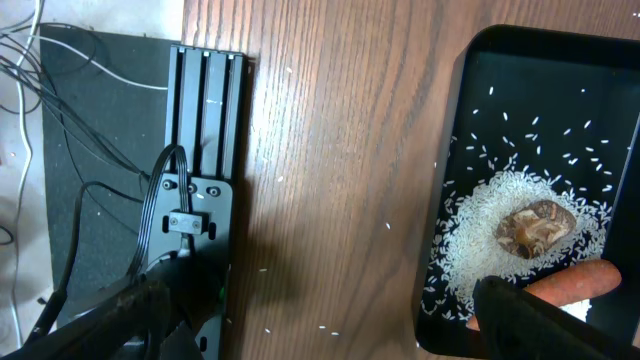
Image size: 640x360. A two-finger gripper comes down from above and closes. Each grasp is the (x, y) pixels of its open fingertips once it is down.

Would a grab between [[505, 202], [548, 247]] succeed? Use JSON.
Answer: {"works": true}

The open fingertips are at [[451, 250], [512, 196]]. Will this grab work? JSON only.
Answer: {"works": false, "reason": "misses"}

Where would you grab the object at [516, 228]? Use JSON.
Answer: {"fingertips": [[505, 259], [565, 203]]}

